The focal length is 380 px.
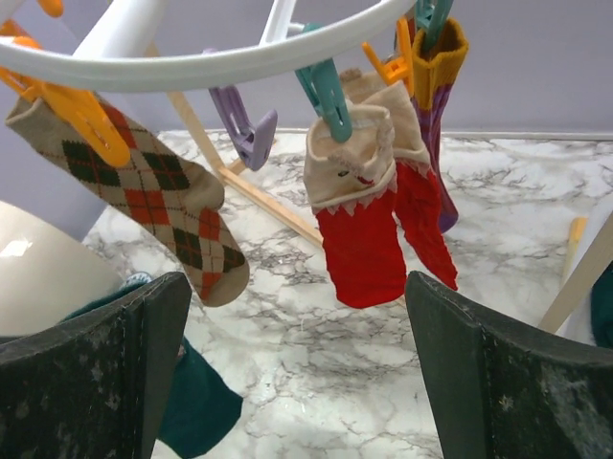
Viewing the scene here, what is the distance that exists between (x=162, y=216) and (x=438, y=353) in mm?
288

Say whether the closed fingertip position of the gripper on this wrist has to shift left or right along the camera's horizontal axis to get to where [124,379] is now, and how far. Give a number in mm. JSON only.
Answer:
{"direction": "left", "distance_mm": 43}

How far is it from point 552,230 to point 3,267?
0.728m

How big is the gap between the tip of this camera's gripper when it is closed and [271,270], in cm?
47.2

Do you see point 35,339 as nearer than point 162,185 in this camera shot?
Yes

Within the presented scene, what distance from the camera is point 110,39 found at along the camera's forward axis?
0.568ft

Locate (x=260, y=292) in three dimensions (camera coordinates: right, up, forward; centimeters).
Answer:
(-7.8, -9.5, 59.8)

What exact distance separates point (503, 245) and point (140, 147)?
0.485 metres

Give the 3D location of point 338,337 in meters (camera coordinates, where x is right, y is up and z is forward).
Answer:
(0.041, -0.146, 0.523)

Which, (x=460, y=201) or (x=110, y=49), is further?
(x=460, y=201)

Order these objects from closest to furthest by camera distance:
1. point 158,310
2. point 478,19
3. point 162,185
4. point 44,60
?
point 158,310 < point 44,60 < point 162,185 < point 478,19

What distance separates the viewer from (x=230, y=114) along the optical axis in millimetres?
200

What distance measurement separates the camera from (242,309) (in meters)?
0.588

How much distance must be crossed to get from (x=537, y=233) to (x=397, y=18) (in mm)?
443

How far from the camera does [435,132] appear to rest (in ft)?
1.168

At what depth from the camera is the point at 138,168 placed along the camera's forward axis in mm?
305

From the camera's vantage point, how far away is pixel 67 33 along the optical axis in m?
0.766

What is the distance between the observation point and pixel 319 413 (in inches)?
18.59

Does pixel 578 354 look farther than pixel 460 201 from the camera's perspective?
No

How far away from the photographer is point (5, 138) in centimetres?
68.0

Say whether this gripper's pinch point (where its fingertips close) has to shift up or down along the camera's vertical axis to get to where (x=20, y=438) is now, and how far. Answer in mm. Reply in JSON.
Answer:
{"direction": "down", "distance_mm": 17}

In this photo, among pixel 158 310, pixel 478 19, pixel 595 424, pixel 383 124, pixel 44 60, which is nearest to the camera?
pixel 595 424

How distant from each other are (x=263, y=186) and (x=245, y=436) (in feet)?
1.421

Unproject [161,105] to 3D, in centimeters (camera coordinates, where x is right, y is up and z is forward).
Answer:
(-35.4, 30.3, 89.2)

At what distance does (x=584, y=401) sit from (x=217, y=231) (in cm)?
38.2

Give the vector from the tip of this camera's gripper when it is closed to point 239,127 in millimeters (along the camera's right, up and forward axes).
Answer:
(-33, 77, 58)

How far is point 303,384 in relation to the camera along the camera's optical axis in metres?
0.498
